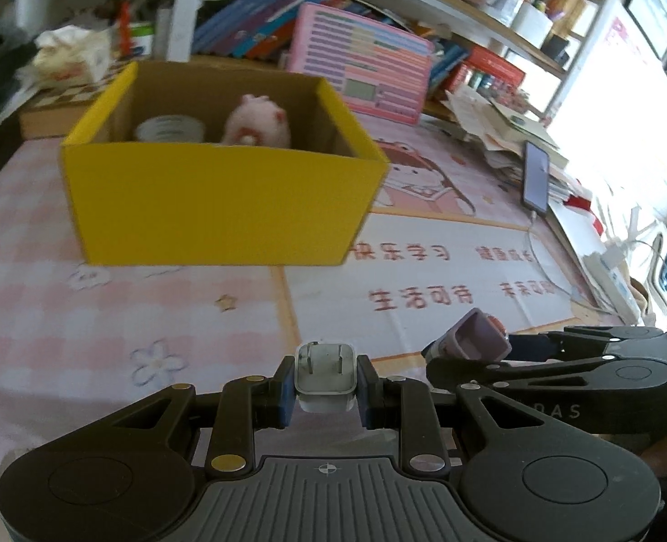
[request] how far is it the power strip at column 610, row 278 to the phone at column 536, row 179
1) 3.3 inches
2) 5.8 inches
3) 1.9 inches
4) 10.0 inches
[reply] 4
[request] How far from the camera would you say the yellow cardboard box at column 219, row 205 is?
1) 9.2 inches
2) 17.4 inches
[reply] 1
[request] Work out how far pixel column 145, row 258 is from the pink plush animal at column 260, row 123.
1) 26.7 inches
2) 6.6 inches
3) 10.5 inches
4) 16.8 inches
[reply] 2
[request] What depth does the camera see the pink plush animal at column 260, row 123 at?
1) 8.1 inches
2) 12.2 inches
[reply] 2
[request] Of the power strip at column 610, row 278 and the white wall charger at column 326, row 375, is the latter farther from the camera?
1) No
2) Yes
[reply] 1
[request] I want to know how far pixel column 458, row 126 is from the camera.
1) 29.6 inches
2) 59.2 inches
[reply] 1
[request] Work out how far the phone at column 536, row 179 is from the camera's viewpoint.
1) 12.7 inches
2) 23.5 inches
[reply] 2
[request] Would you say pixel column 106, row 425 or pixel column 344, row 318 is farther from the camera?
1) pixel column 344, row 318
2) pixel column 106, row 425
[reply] 1
